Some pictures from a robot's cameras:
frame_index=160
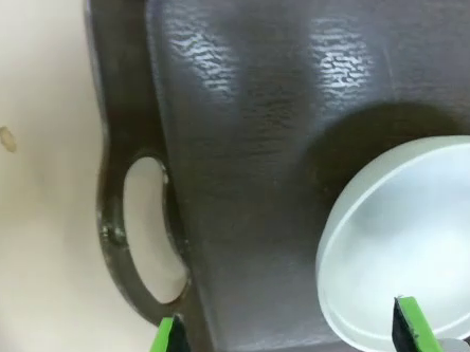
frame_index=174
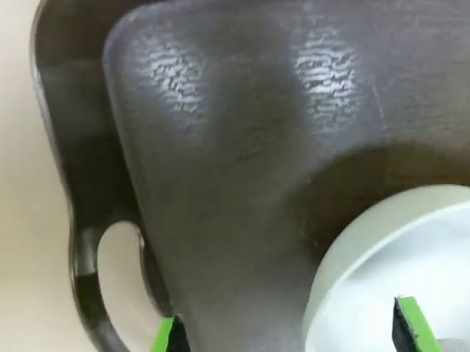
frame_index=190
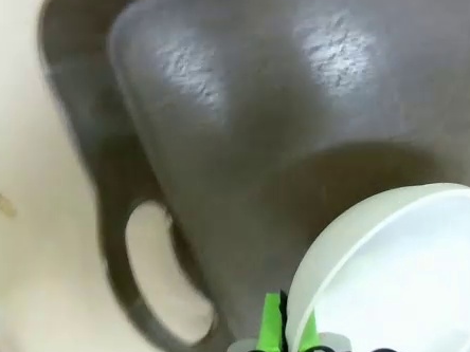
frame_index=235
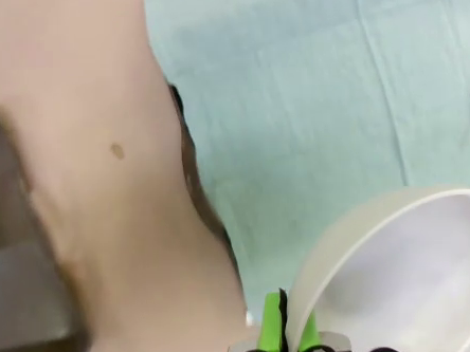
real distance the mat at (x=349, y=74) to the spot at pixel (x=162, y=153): 18.6 cm
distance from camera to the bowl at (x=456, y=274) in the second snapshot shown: 16.5 cm
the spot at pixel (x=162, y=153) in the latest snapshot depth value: 35.8 cm
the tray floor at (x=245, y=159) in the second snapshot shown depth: 16.2 cm
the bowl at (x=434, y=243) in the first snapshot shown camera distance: 18.8 cm
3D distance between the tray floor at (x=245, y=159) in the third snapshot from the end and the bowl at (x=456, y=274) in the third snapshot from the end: 12.0 cm
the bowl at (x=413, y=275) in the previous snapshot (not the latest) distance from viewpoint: 15.5 cm
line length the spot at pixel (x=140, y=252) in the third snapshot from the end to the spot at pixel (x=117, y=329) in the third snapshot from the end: 5.1 cm
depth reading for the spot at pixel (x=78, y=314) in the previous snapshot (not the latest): 19.9 cm
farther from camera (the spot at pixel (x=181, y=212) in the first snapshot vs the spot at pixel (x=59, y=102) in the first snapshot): the spot at pixel (x=181, y=212) in the first snapshot
